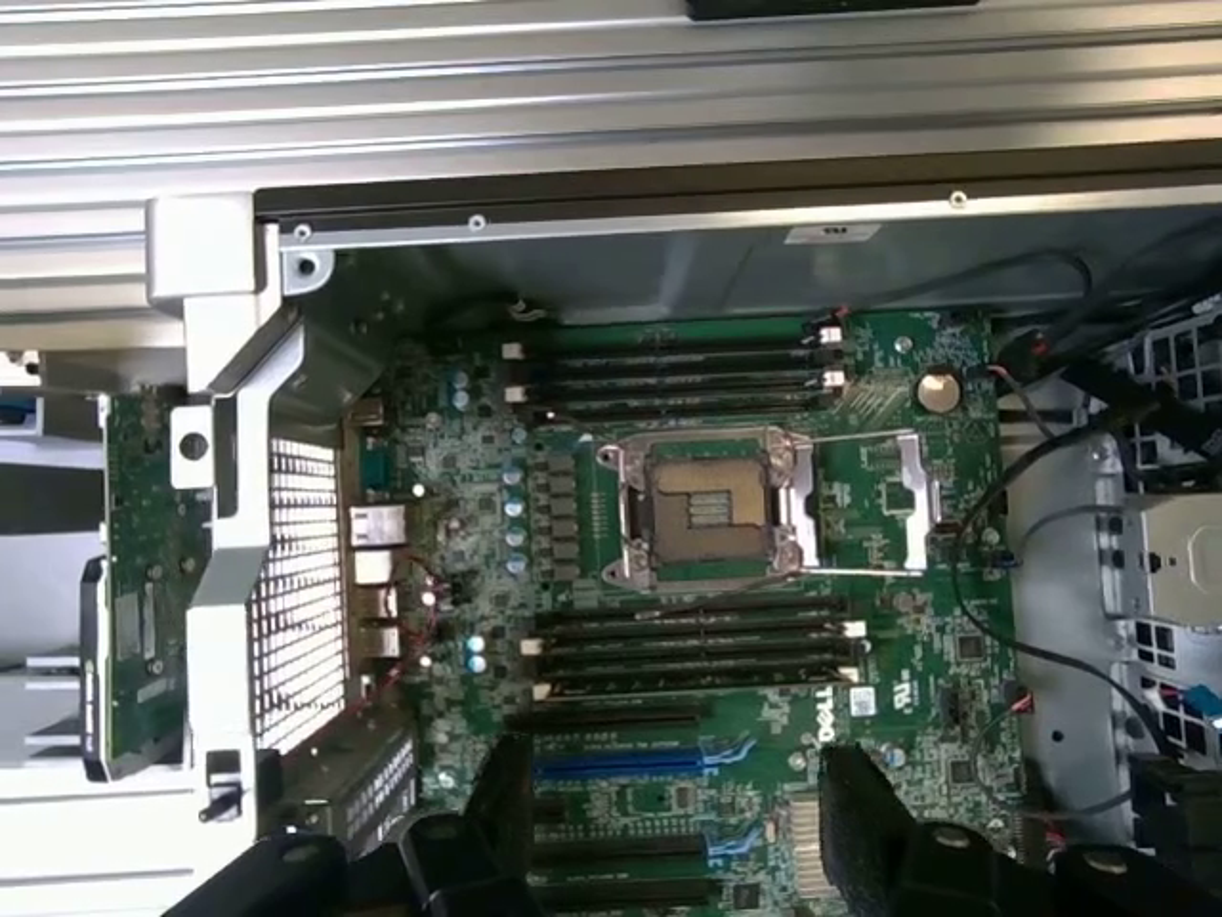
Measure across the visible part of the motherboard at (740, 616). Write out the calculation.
Actual size ~ 27.7 cm
Edges: (361, 625), (957, 611)
Size in pixels = sqrt((957 - 361)**2 + (625 - 611)**2) = 596 px
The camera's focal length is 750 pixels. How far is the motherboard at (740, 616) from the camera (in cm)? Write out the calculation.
Depth = focal length * actual size / size in pixels = 750 * 27.7 / 596 = 34.9 cm
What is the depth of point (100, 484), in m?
0.353
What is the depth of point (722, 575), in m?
0.354
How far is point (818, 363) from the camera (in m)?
0.352
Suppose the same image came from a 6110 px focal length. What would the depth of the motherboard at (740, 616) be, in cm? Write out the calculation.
Depth = focal length * actual size / size in pixels = 6110 * 27.7 / 596 = 284.0 cm
